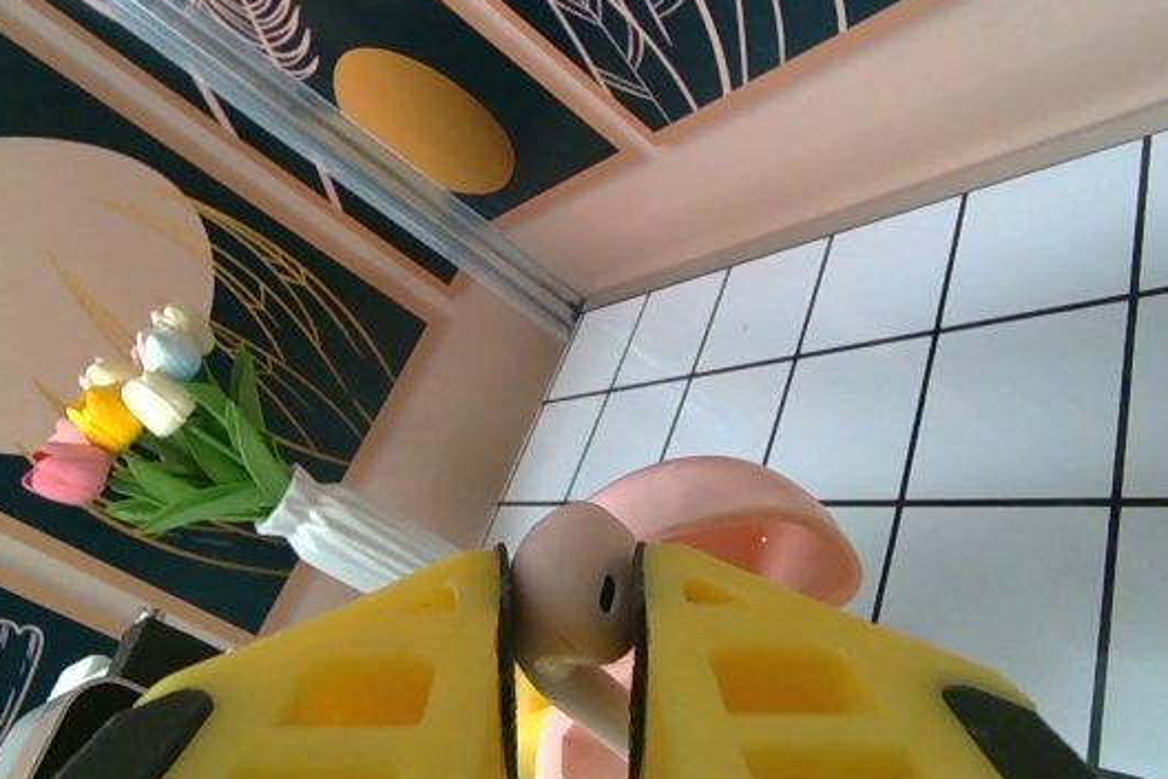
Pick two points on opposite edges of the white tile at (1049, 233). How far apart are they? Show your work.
True size ~ 9.0 cm
Edges: (959, 251), (1135, 217)
Size in pixels = sqrt((1135 - 959)**2 + (251 - 217)**2) = 179 px
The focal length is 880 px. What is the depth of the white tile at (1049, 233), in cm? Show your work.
Distance = focal length * true size / size in pixels = 880 * 9.0 / 179 = 44.2 cm
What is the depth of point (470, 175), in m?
0.806
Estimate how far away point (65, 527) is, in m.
0.649
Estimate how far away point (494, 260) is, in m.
0.871
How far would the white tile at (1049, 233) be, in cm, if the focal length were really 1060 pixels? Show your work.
Distance = focal length * true size / size in pixels = 1060 * 9.0 / 179 = 53.3 cm
